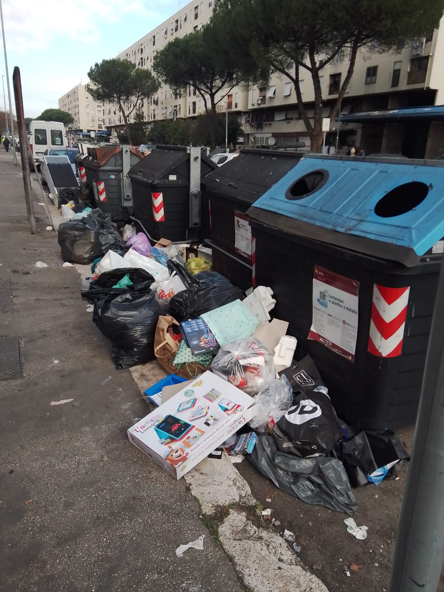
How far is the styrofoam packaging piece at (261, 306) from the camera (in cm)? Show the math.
Edge pixels: (247, 295), (270, 320)
Physical size ≈ 24.8 cm
Size in the image = √((270 - 247)² + (320 - 295)²) = 34 px
Focal length ≈ 420 px
Depth = focal length · physical size / size in the image = 420 · 24.8 / 34 = 306.4 cm
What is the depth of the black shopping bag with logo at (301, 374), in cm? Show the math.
Edge pixels: (279, 376), (312, 359)
Physical size ≈ 23.1 cm
Size in the image = √((312 - 279)² + (376 - 359)²) = 37 px
Depth = focal length · physical size / size in the image = 420 · 23.1 / 37 = 262.2 cm
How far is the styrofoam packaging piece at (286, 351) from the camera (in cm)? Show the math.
Edge pixels: (288, 335), (278, 372)
Physical size ≈ 25.8 cm
Size in the image = √((288 - 278)² + (372 - 335)²) = 38 px
Depth = focal length · physical size / size in the image = 420 · 25.8 / 38 = 285.2 cm
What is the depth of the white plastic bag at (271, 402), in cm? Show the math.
Edge pixels: (249, 423), (291, 387)
Physical size ≈ 32.7 cm
Size in the image = √((291 - 249)² + (423 - 387)²) = 55 px
Depth = focal length · physical size / size in the image = 420 · 32.7 / 55 = 249.7 cm
